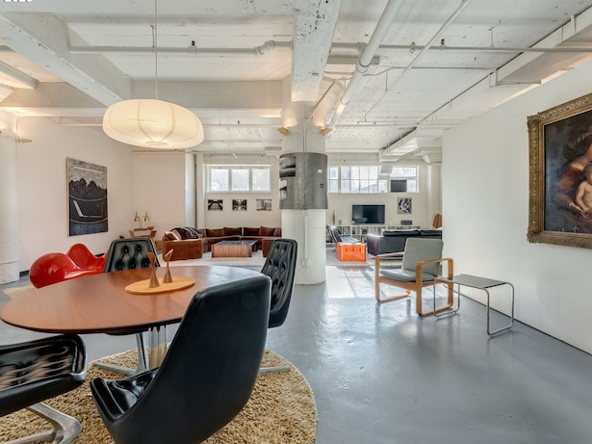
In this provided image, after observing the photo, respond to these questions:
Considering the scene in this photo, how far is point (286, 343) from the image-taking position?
2.64 metres

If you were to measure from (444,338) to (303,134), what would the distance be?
346 centimetres

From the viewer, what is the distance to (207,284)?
188 centimetres

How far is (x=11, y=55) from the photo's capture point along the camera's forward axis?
3.67 meters

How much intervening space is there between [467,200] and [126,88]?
540cm

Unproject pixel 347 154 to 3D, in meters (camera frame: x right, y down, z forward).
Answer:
(1.85, -2.45, 10.10)

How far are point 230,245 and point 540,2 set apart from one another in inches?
262

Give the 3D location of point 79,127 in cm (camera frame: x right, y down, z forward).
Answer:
(-503, -219, 645)

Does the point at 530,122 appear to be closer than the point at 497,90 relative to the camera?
Yes

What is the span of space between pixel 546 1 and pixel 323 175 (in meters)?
3.17

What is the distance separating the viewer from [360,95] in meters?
5.01

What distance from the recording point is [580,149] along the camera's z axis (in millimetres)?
2446

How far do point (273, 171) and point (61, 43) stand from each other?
7.28 meters

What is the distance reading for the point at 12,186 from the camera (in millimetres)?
4840

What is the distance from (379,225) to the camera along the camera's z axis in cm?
1023

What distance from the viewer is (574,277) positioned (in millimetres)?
2517

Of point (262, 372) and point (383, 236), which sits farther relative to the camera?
point (383, 236)

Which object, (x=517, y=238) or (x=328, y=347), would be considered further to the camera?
(x=517, y=238)

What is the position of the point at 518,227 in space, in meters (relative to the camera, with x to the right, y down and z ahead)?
(2.47, 0.06, 3.09)

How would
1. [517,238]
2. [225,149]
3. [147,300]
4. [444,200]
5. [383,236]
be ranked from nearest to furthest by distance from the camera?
[147,300] → [517,238] → [444,200] → [383,236] → [225,149]

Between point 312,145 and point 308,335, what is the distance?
3.04m

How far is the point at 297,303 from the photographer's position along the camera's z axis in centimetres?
374

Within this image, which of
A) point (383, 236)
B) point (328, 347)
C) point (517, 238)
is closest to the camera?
point (328, 347)
